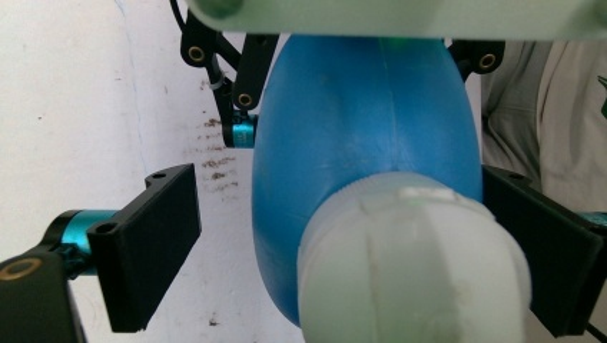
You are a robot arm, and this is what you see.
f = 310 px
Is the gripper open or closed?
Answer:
Open
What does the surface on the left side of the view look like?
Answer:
It is a pale, whitish surface with some dark specks and smudges on it.
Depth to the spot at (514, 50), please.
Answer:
395 mm.
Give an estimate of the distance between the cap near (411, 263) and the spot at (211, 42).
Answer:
124 mm.
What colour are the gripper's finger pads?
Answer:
Black
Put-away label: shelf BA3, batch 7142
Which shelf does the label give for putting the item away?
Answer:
The label says it should go on shelf BA3.
